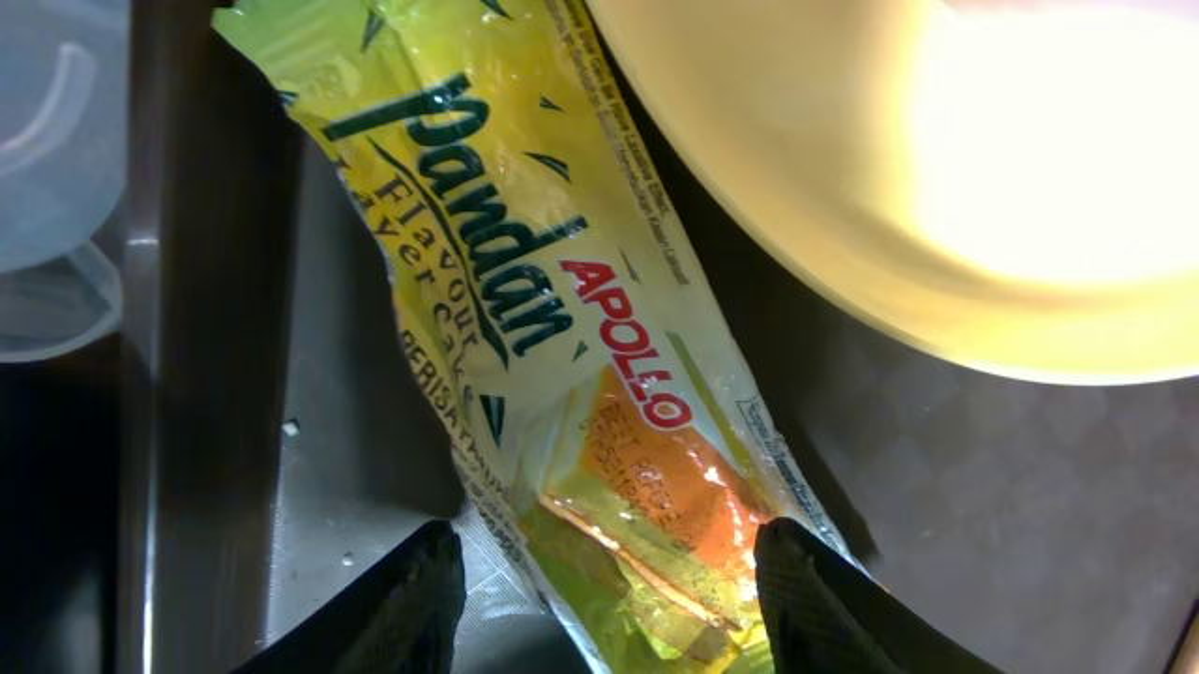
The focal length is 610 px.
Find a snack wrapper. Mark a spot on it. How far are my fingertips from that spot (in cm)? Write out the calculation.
Where the fingertips would meet: at (597, 554), depth ≈ 9.5 cm
Snack wrapper: at (622, 459), depth ≈ 9.9 cm
Forward = object depth − fingertip depth = 9.9 − 9.5 = 0.4 cm
Right of the fingertips ≈ 0.4 cm
Down from the fingertips ≈ -1.4 cm
Distance = √(forward² + right² + down²) = √(0.4² + 0.4² + (-1.4)²) = 1.5 cm
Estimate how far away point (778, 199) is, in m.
0.089
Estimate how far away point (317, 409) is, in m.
0.096
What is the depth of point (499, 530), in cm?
9.2
